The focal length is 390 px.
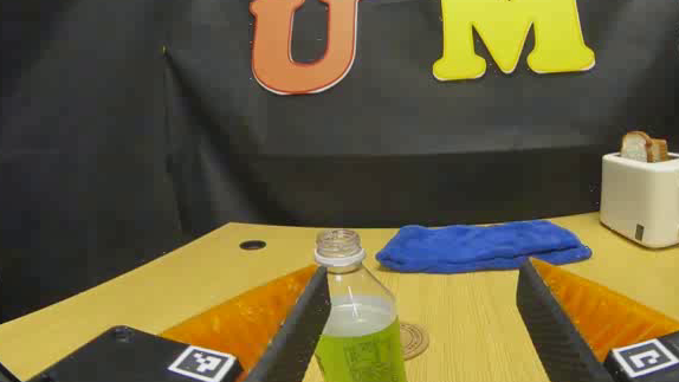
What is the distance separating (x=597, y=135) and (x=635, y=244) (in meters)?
0.269

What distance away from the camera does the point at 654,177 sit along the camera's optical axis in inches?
15.69

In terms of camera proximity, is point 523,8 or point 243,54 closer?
point 523,8

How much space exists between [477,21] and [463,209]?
16.67 inches

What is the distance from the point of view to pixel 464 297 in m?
0.440

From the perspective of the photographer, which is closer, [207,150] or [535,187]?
[535,187]

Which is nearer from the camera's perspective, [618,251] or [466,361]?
[466,361]

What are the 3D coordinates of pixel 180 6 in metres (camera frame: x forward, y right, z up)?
(0.864, -0.470, 0.533)

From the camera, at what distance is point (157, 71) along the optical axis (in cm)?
87.0

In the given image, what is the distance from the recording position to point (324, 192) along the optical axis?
81.0cm

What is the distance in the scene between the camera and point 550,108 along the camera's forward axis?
2.009 feet

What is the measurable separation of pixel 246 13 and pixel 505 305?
881mm

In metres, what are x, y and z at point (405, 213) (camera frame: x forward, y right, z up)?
(0.757, 0.130, -0.053)

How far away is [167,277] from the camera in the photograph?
56.5 cm

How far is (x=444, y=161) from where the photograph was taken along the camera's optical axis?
0.694 m

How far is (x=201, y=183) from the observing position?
3.072 feet

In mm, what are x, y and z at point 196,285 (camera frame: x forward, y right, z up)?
(543, -223, -172)

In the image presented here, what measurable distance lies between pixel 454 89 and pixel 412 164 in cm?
18.6

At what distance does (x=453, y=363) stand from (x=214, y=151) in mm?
776

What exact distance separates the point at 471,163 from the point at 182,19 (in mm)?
842

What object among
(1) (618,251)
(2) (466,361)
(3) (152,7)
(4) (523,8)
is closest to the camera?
(2) (466,361)

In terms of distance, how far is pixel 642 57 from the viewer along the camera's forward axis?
1.720ft

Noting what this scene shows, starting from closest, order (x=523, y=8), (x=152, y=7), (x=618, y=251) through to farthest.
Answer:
(x=618, y=251)
(x=523, y=8)
(x=152, y=7)
